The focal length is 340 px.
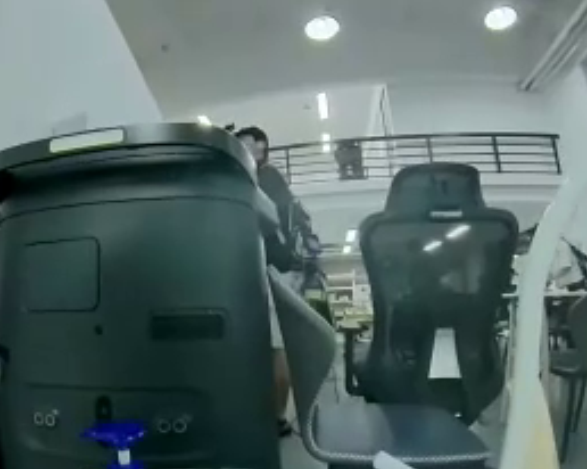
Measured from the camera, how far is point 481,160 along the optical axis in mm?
5723

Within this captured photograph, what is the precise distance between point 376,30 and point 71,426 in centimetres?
674.8

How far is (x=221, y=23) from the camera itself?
5.19 m

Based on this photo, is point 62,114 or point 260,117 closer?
point 62,114

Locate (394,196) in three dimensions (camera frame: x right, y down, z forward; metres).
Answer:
(0.332, -0.126, 1.164)

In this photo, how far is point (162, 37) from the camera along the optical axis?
204.93 inches

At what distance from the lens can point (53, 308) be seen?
18.70 inches

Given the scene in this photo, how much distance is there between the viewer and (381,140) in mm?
6122

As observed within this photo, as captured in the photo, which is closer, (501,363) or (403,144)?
(501,363)

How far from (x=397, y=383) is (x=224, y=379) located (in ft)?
2.62

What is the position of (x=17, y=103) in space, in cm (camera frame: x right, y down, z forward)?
(-148.5, -82.1, 153.7)

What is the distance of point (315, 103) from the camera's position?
248.14 inches

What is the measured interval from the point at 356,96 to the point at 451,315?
5.90 m

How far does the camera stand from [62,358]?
458 mm

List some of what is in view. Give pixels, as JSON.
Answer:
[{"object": "blue cap", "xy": [114, 433]}]

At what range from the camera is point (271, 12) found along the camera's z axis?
515.1 centimetres

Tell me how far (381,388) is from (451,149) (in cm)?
564.3

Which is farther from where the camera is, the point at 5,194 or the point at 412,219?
the point at 412,219
